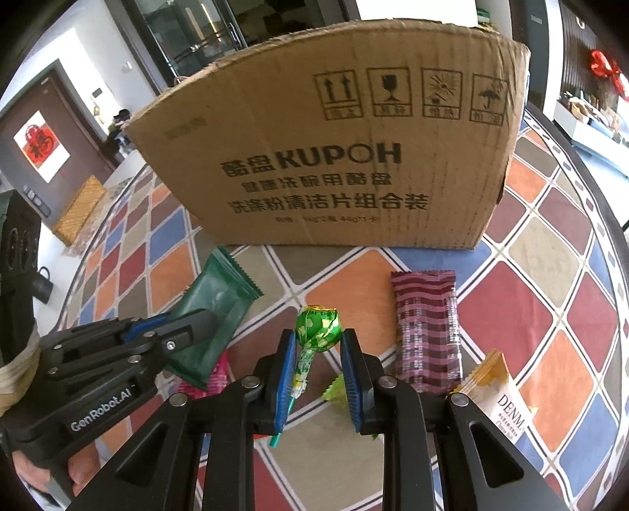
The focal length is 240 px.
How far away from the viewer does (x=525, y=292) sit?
13.0 cm

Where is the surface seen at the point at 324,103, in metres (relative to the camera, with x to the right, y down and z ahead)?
(0.003, -0.071, 0.085)

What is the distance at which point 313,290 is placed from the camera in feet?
0.59

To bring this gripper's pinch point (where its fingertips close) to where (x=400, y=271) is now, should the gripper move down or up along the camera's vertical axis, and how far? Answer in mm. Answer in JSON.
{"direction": "up", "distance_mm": 36}

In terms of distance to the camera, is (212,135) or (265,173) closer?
(212,135)

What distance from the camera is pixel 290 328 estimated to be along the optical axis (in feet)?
0.55

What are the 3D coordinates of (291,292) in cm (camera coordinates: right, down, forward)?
(-2.0, 1.6, 18.3)

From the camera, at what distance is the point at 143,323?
0.12m

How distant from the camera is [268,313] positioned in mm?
179

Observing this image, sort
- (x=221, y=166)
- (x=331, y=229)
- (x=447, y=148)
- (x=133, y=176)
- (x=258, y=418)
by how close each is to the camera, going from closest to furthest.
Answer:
(x=258, y=418) < (x=447, y=148) < (x=221, y=166) < (x=331, y=229) < (x=133, y=176)

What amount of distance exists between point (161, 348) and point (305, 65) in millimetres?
144

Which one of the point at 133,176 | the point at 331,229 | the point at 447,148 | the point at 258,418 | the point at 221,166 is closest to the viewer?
the point at 258,418

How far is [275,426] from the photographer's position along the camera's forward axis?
2.38 inches

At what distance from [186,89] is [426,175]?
0.421 ft

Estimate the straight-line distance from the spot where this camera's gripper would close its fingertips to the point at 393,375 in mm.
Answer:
52

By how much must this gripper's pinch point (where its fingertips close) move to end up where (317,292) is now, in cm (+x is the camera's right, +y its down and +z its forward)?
(-0.2, -2.1, 4.8)

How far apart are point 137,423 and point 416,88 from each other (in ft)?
1.05

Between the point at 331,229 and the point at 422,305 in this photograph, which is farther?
the point at 331,229

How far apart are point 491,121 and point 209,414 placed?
153mm

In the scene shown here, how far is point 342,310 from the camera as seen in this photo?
16.5 centimetres

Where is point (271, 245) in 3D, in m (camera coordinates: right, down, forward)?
(-0.041, -0.023, 0.211)

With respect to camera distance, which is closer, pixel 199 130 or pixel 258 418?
pixel 258 418

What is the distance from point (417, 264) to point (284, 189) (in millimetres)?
106

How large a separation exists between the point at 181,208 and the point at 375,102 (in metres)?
0.31

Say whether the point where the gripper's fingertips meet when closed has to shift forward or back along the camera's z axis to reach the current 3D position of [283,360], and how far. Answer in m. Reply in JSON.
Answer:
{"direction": "back", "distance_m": 0.045}

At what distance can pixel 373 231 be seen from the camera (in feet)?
0.53

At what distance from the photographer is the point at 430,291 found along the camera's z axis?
5.79 inches
